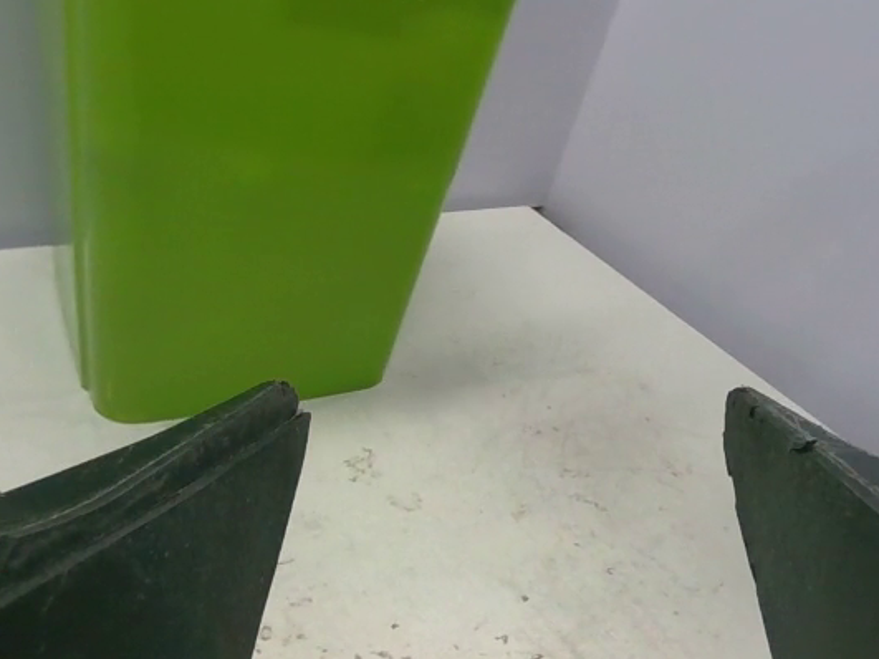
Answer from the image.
How far should the end effector advance along its axis to be level with the bin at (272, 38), in cm? Tell me briefly.
Around 28.0 cm forward.
What side-to-side motion aligns the claw with the bin, in cm? Tell me briefly.
Looks like 14.1 cm left.
